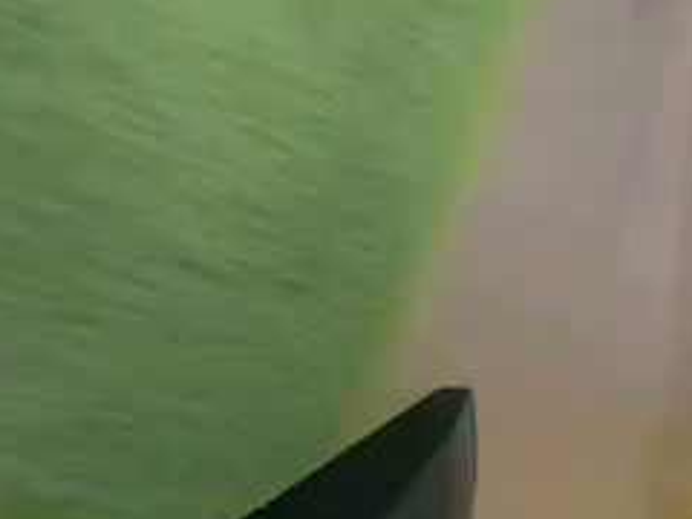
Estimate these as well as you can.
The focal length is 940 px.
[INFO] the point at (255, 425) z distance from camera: 12 cm
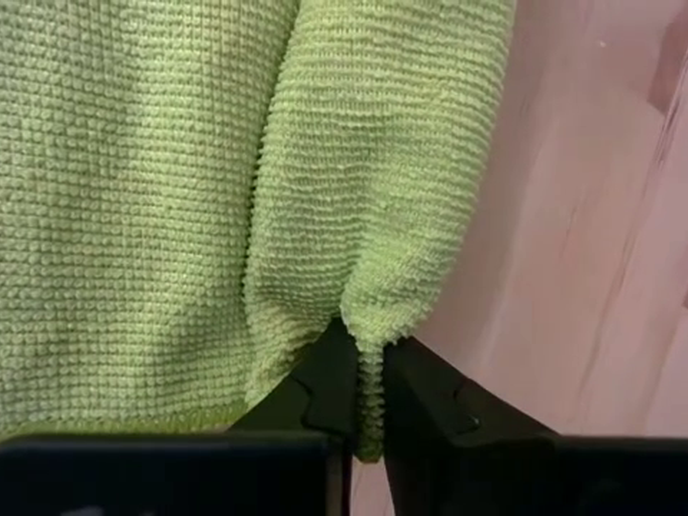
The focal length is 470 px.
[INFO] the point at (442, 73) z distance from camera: 10 cm
